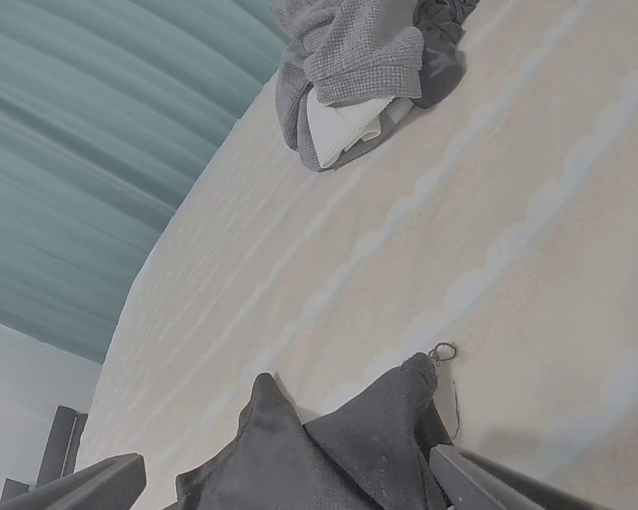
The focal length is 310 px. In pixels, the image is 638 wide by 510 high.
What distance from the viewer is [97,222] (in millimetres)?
1511

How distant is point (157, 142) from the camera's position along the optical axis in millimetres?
1374

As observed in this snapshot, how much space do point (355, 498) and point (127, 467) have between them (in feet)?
0.338

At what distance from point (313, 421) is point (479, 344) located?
0.094 metres

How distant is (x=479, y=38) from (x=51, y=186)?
6.253ft

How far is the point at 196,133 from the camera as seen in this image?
1.398 metres

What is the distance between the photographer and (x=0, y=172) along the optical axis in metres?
1.175

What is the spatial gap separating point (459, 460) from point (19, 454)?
8.843 feet

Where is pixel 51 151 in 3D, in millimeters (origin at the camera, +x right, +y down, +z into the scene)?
(-1321, -576, 1226)

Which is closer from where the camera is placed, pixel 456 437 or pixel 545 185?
pixel 456 437

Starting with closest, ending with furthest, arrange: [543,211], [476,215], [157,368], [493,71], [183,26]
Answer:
[543,211], [476,215], [493,71], [157,368], [183,26]

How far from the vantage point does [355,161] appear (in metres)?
0.283

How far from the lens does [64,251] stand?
154.3 centimetres

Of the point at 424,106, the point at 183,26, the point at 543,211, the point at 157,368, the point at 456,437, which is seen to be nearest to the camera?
the point at 456,437

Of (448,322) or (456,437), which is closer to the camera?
(456,437)

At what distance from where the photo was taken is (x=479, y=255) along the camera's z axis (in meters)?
0.147

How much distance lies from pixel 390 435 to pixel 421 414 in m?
0.016

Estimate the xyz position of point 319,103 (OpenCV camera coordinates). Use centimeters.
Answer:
(0.3, -14.0, 28.1)

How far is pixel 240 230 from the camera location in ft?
1.447

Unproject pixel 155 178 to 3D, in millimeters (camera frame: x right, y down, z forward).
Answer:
(-821, -411, 1471)

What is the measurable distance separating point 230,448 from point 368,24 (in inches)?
12.76

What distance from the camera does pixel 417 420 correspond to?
0.115 meters

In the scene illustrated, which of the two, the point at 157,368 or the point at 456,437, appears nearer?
the point at 456,437
